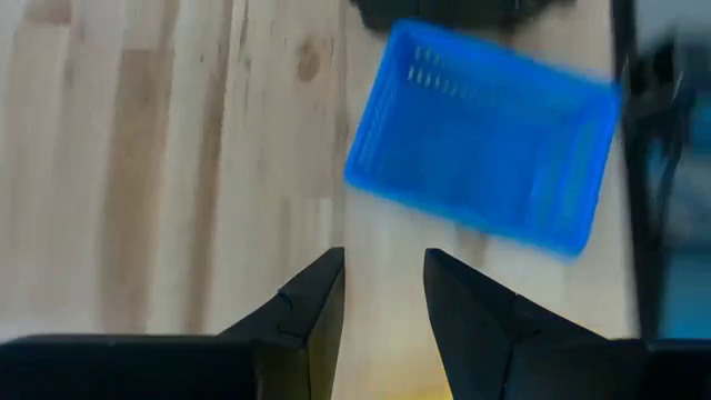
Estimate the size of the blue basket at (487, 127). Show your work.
Actual size ≈ 15.8 cm
Edges: (369, 98), (601, 175)
Size in pixels = √((601 - 369)² + (175 - 98)²) = 244 px
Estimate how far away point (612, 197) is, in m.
0.289
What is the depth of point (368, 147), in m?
0.252
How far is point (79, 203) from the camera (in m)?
0.276
